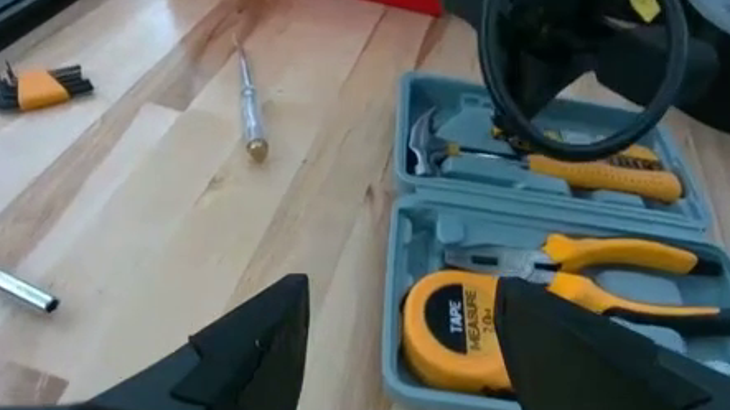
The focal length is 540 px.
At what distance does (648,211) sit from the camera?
32.4 centimetres

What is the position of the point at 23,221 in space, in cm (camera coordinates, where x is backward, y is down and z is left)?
(-28.9, 0.9, 18.7)

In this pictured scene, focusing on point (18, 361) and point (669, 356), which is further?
point (18, 361)

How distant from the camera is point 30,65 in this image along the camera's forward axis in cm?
38.4

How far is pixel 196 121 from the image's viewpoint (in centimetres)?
36.6

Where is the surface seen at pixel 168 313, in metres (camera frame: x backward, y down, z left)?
(-0.263, 0.054, 0.097)

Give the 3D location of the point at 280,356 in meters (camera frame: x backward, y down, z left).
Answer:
(-0.081, 0.023, 0.013)

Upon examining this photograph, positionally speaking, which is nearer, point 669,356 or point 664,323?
point 669,356

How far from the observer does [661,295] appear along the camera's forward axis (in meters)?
0.286

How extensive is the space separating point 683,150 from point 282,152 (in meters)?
0.316

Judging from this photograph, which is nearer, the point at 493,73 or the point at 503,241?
the point at 493,73

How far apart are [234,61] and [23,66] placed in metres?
0.150

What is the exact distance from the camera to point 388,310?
0.252 meters

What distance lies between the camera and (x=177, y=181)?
0.325 metres

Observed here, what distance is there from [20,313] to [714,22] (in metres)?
0.519

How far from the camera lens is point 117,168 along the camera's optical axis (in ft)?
1.068

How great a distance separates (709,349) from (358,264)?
0.188 meters

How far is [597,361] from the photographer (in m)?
0.071

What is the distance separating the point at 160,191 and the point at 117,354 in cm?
10.6

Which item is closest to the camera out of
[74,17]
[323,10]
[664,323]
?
[664,323]

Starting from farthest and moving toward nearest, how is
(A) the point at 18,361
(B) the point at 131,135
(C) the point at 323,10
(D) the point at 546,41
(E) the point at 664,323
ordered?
(C) the point at 323,10 → (B) the point at 131,135 → (D) the point at 546,41 → (E) the point at 664,323 → (A) the point at 18,361

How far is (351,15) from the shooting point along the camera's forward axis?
49.8cm
